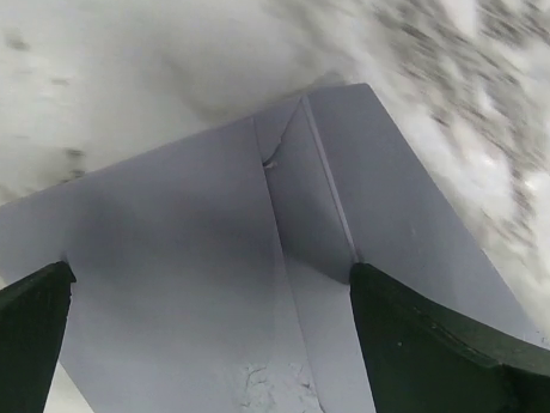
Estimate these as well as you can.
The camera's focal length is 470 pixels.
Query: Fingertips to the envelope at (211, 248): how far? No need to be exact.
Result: 0.01 meters
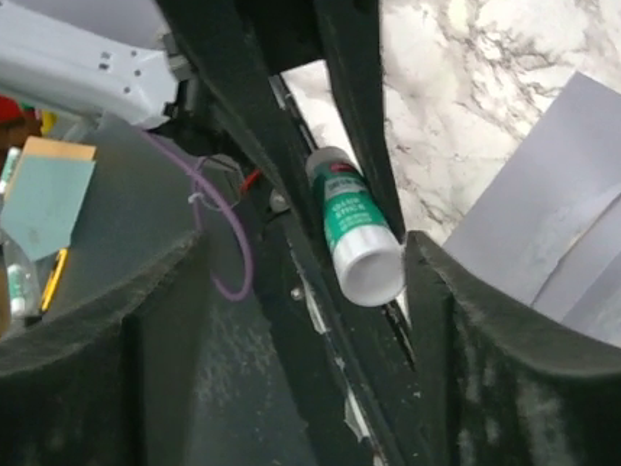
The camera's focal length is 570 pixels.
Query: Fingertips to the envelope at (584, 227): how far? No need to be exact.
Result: 0.34 meters
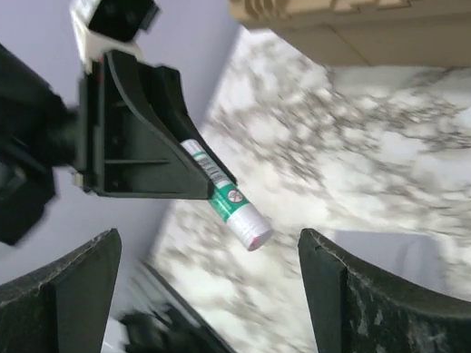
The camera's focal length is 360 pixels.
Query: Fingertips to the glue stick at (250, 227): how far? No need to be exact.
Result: 0.05 meters
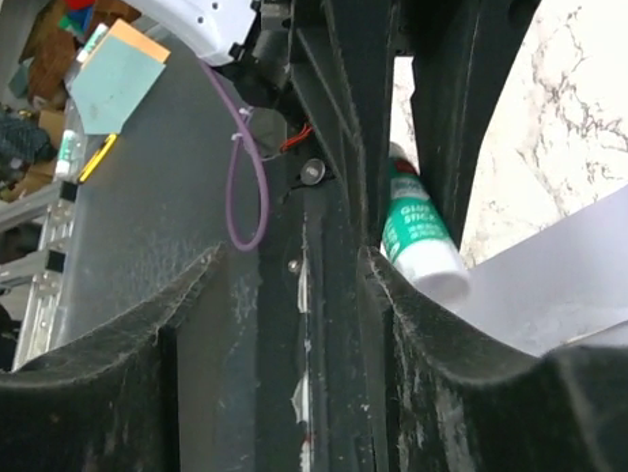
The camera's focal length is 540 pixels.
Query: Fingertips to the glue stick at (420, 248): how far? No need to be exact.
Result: 0.04 meters
